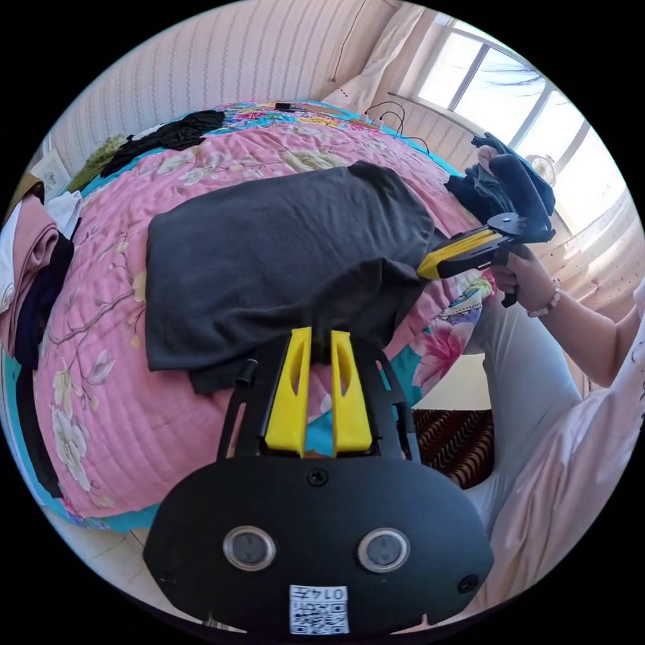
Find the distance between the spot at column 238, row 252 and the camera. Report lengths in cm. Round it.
~20 cm
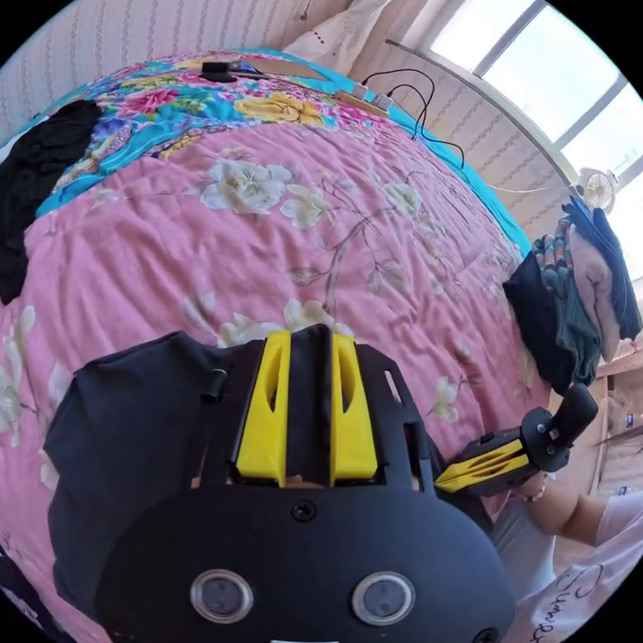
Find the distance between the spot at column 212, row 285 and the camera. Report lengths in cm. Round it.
~20 cm
